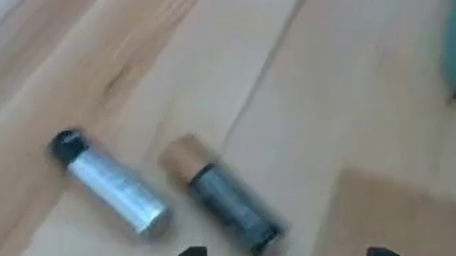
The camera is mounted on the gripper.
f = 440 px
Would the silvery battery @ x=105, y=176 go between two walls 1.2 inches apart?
yep

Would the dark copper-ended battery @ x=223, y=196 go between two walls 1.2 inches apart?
yep

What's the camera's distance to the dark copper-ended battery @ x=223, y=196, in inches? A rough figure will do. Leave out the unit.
6

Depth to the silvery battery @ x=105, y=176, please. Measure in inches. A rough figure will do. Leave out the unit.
6

